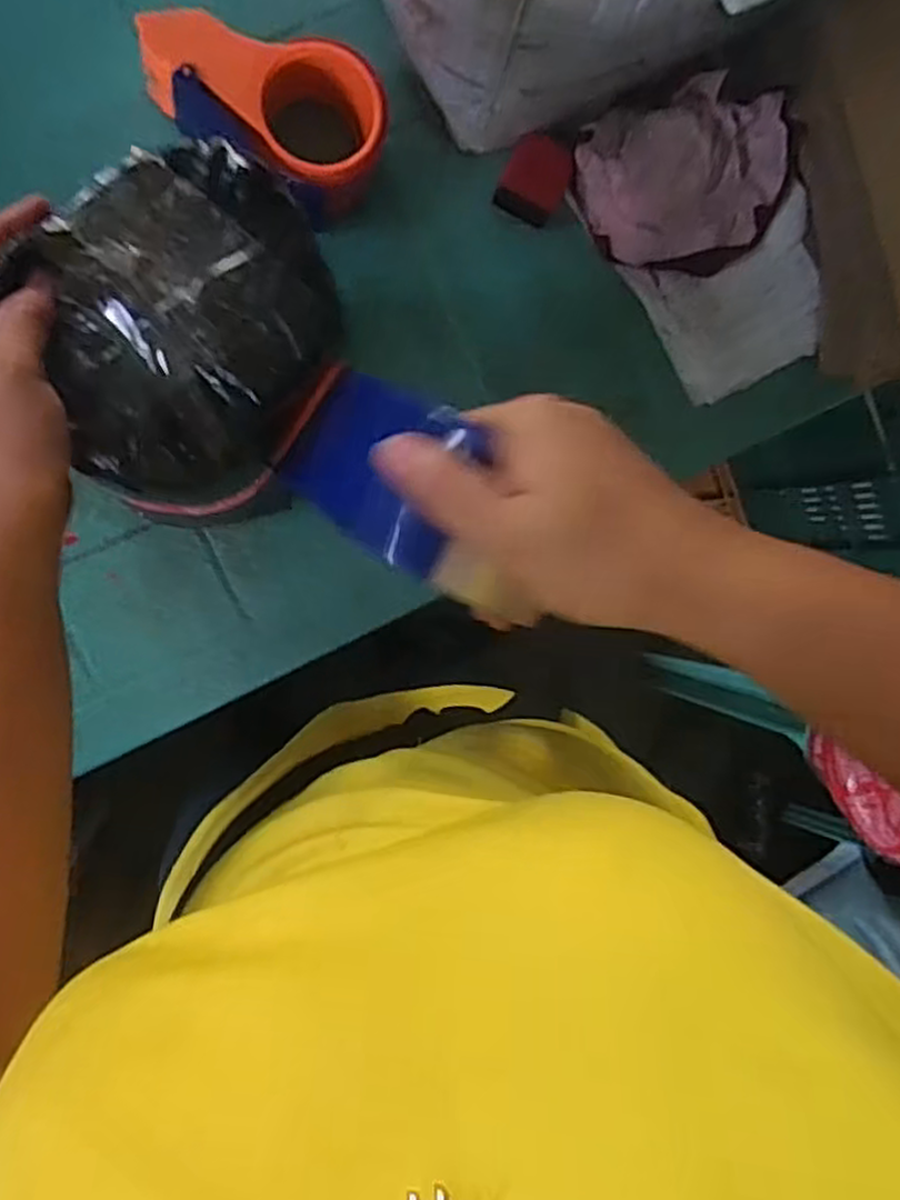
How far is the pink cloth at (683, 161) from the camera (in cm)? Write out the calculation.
Edges: (573, 174), (796, 174)
Real size ≈ 15.5 cm
Size in the image = 796 − 573 = 223 px
Focal length ≈ 810 px
Depth = focal length × real size ÷ size in the image = 810 × 15.5 ÷ 223 = 56.3 cm
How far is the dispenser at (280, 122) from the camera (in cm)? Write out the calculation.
Edges: (135, 16), (373, 175)
Real size ≈ 18.7 cm
Size in the image = √((373 − 135)² + (175 − 16)²) = 286 px
Depth = focal length × real size ÷ size in the image = 810 × 18.7 ÷ 286 = 53.0 cm
